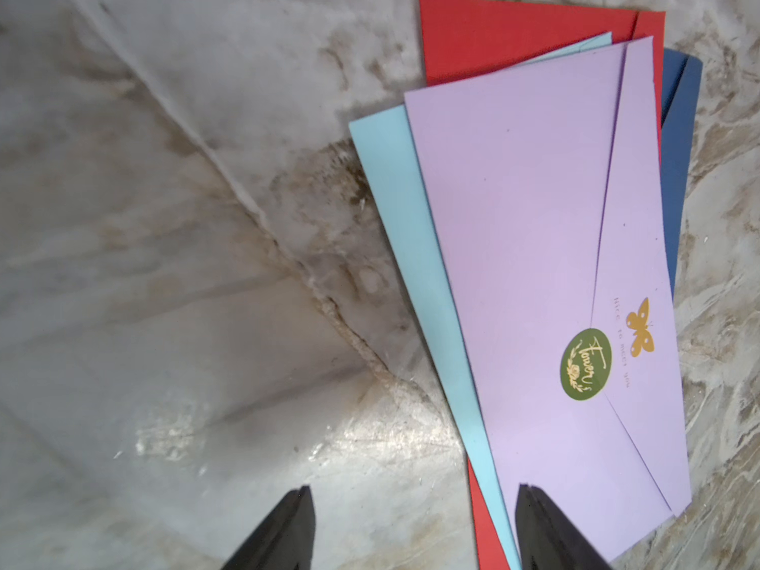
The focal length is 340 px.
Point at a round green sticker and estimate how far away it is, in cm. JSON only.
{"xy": [586, 365], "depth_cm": 16.1}
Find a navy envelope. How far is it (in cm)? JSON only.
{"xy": [676, 156], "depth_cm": 16.1}
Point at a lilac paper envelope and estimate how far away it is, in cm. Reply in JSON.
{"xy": [540, 233], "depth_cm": 13.9}
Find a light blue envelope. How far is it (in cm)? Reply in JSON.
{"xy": [399, 182], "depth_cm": 11.6}
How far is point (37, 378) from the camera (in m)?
0.090
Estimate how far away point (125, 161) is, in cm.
9.0
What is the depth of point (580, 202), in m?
0.144
